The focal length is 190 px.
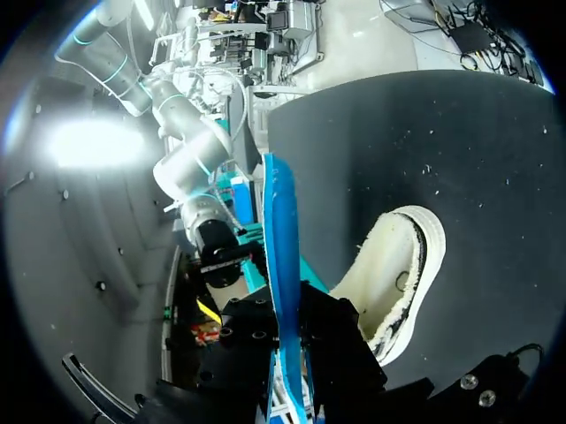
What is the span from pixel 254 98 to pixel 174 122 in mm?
952

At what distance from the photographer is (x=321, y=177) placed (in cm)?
34.4

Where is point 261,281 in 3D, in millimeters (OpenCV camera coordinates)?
(-66, 157, 437)

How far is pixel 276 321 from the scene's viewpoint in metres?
0.08

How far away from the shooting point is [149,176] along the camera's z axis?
365.6cm

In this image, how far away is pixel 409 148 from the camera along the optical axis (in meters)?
0.16

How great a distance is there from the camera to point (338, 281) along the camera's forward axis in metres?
0.35

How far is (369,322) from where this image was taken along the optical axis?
24.2 cm

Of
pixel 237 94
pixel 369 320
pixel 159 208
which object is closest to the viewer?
pixel 369 320

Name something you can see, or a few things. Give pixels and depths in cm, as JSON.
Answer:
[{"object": "shoe", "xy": [402, 266], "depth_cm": 18.3}, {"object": "insole", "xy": [279, 230], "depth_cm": 7.6}]

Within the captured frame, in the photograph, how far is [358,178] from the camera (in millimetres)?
247

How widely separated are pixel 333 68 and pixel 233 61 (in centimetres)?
257.5

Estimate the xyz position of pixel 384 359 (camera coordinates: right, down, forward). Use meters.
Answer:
(0.136, 0.203, 0.181)

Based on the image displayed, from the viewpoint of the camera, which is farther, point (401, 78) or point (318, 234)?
point (318, 234)

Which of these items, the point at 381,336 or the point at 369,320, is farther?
the point at 369,320

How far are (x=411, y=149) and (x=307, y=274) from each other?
0.38 metres

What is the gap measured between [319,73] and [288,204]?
1787 mm

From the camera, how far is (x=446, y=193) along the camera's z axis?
0.13m
